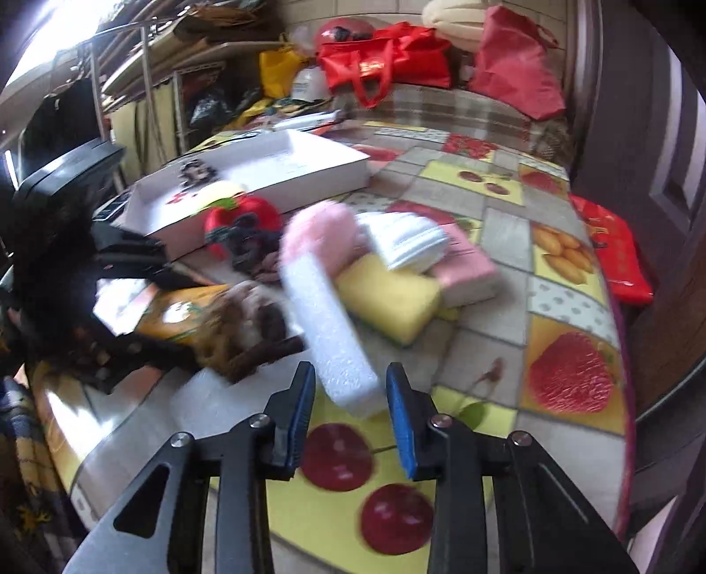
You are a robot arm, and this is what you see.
From where this photo was taken, how far away is the pink pack @ (468, 270) in cm? Leave out the unit.

17.5

Out of the white foam block @ (331, 331) and the yellow sponge @ (388, 300), which one is the farther away?

yellow sponge

How far off is point (340, 471) from whoever took this picture in cm? Leave out the unit.

11.7

How big is the depth gap between point (333, 319) and point (200, 470) in cm? Leave out the unit.

6.3

Give an estimate of the distance between the white foam block @ (331, 331) and the yellow sponge @ (388, 300). Report lengths in cm. Leave out the unit.

5.1

